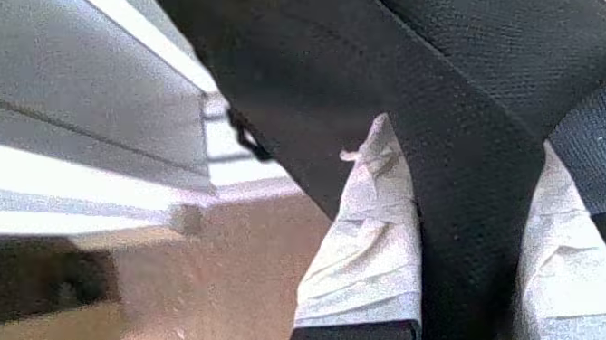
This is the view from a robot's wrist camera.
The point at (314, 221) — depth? 0.619 metres
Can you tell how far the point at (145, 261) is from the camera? 0.629 metres
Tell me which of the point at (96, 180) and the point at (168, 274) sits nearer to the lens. the point at (96, 180)
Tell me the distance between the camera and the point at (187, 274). 0.624 metres
